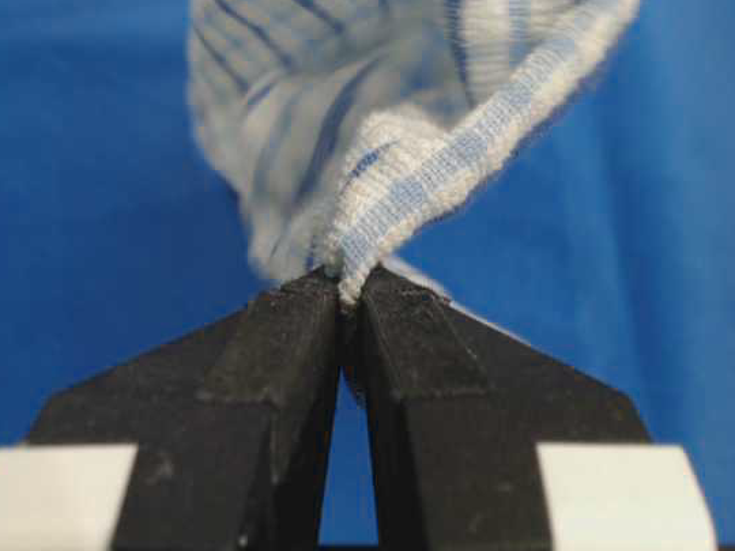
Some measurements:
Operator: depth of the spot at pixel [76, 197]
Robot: Depth: 0.383 metres.
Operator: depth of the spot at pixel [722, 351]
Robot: Depth: 0.356 metres.
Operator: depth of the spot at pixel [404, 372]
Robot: Depth: 0.102 metres.
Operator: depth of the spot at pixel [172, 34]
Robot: Depth: 0.394 metres.
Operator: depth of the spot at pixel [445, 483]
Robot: Depth: 0.081 metres.
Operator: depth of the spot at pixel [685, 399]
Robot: Depth: 0.352 metres.
